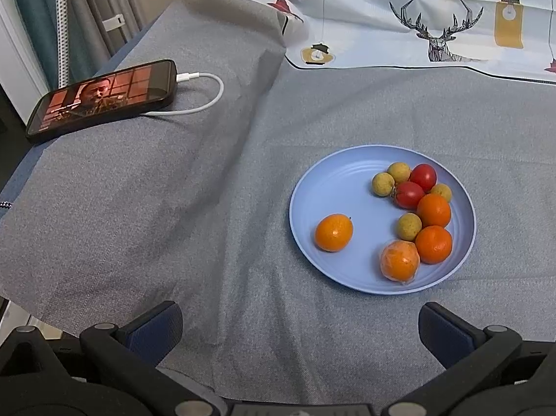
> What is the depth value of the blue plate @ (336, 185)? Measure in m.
0.404 m.
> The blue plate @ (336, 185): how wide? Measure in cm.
19.1 cm.
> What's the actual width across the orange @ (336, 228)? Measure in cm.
3.4 cm.
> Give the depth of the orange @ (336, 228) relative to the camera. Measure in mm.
343 mm.
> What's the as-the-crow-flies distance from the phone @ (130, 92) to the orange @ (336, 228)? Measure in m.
0.232 m.
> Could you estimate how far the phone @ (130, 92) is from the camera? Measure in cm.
29.1 cm.
